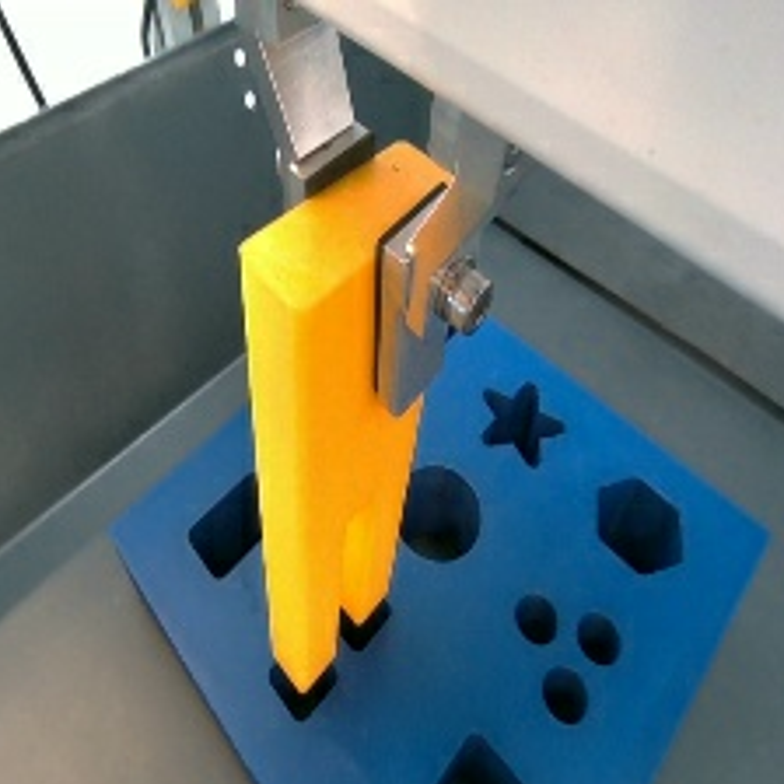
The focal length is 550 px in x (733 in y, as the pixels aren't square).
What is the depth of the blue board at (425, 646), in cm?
24.7
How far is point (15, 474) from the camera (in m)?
0.32
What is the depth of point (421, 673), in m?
0.23
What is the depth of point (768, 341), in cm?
35.5
